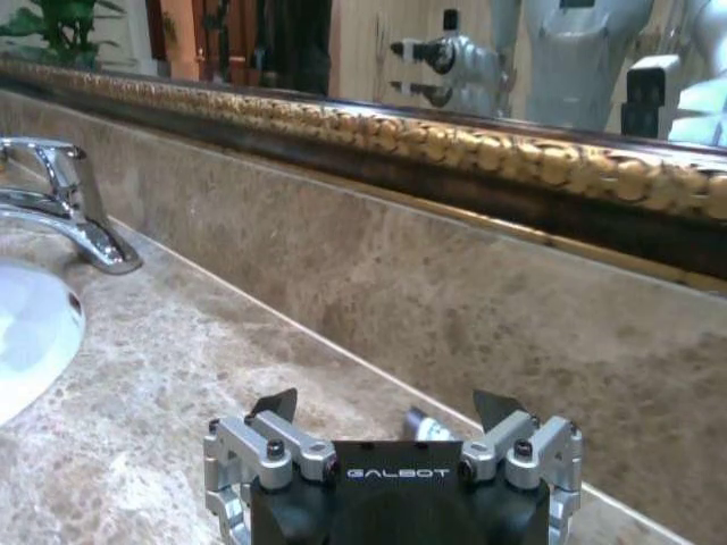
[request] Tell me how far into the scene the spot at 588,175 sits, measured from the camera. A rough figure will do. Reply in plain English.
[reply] I'd say 21 cm.
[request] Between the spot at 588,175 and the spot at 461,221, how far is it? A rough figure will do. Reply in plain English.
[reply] Around 9 cm.
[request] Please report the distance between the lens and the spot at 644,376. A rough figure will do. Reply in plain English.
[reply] It's about 23 cm away.
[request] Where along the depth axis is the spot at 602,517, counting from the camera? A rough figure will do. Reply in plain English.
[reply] Approximately 25 cm.
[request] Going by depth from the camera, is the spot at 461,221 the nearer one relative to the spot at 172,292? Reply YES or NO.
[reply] YES.
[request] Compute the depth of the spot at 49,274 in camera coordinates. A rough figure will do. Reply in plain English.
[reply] The depth is 48 cm.
